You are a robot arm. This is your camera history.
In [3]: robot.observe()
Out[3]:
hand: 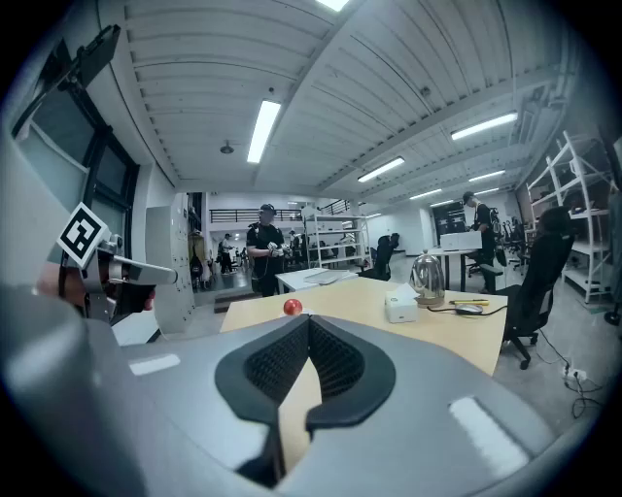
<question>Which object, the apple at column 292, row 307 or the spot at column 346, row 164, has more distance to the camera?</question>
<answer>the spot at column 346, row 164</answer>
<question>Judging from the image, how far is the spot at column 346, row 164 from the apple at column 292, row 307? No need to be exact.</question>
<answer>3.4 m</answer>
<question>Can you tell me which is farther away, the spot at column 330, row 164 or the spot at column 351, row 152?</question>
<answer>the spot at column 330, row 164</answer>
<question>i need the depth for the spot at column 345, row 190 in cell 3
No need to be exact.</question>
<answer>4.8 m</answer>
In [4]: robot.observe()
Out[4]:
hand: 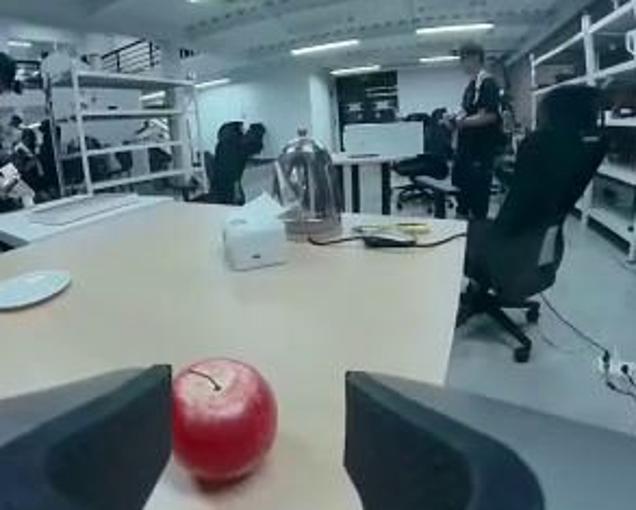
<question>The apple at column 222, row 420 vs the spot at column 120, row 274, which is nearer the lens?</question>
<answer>the apple at column 222, row 420</answer>
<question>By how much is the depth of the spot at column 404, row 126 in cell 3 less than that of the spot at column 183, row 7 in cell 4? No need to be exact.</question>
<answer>1.6 m</answer>
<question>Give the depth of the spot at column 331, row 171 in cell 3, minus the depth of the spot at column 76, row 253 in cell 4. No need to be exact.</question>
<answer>2.8 m</answer>
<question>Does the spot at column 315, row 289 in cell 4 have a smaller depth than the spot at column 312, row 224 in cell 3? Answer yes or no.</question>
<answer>yes</answer>
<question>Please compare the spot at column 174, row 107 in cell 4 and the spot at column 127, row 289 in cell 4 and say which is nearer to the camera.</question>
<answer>the spot at column 127, row 289 in cell 4</answer>
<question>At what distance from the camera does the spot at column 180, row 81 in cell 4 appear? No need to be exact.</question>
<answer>3.7 m</answer>
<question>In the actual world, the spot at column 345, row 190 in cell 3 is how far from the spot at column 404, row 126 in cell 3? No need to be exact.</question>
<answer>3.0 m</answer>
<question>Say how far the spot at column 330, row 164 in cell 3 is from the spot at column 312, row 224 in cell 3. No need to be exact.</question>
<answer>1.7 m</answer>
